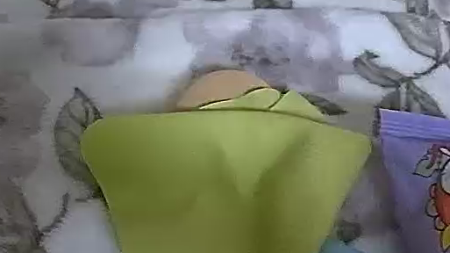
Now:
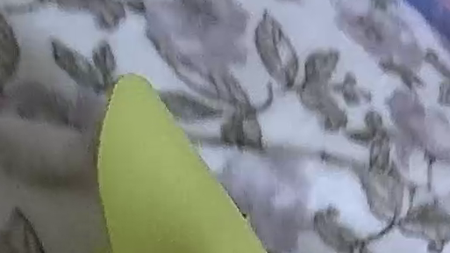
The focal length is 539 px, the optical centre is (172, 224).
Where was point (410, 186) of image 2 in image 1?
[447, 23]
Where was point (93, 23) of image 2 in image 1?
out of view
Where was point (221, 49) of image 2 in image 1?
out of view
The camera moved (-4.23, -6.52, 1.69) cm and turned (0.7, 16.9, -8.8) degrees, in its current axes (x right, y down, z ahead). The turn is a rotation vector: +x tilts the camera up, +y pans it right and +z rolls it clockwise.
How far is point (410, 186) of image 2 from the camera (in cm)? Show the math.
Match in image 1: (447, 23)
Lens distortion: too large to triangulate
Depth: about 26.0 cm
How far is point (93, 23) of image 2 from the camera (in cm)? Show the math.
Match in image 1: out of view, so can't triangulate
Depth: about 24.7 cm
